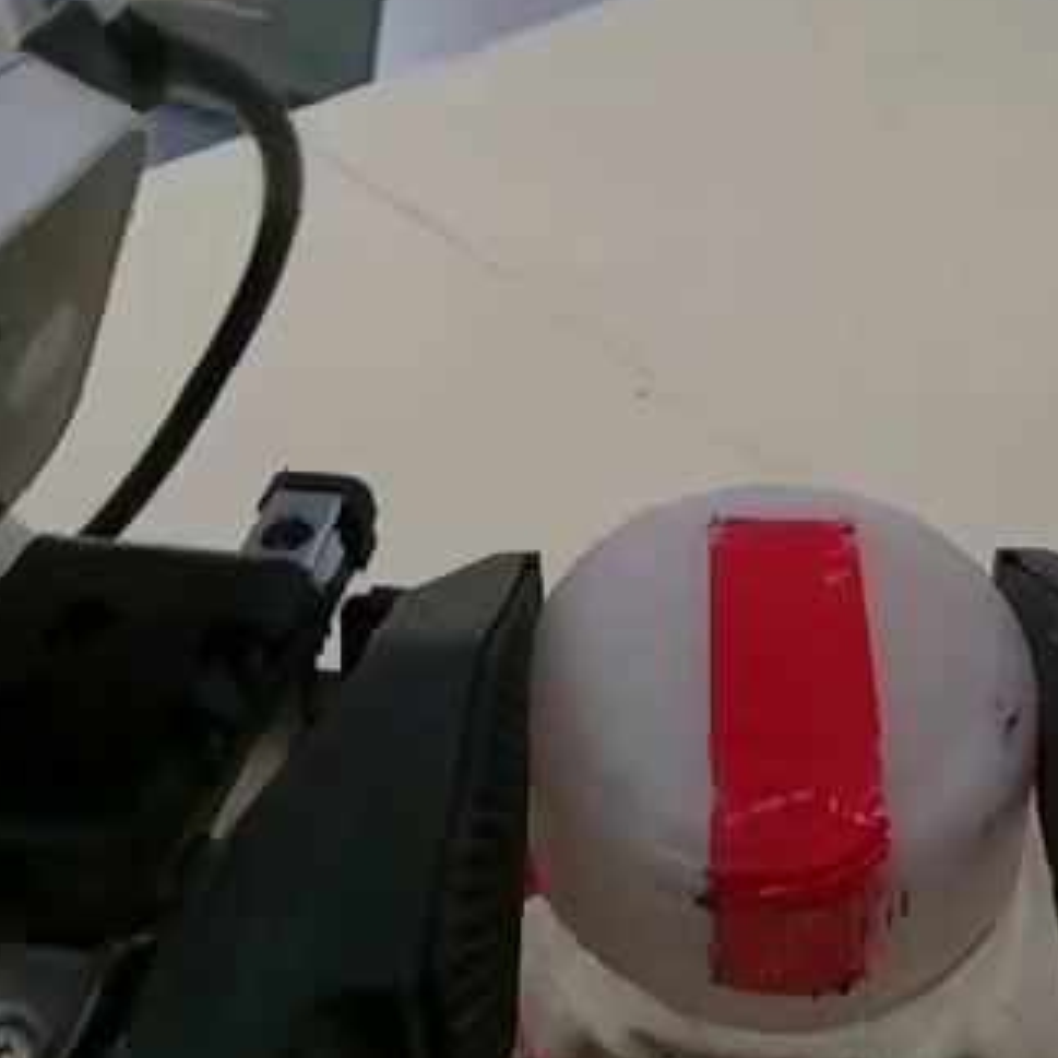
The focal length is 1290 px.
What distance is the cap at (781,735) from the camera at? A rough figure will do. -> 3 in from the camera.
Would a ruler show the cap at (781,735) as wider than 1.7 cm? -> Yes.
